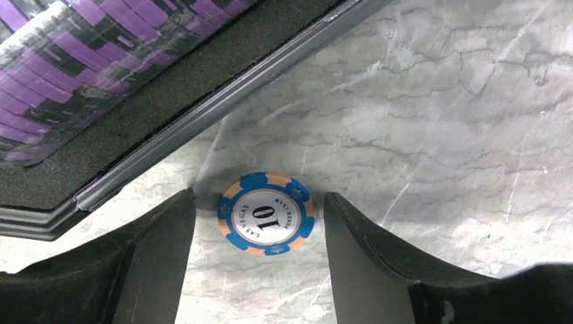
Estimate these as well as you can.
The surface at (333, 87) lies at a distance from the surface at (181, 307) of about 0.13 m.
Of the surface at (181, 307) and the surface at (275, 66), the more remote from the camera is the surface at (181, 307).
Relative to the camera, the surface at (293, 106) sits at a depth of 0.13 m.
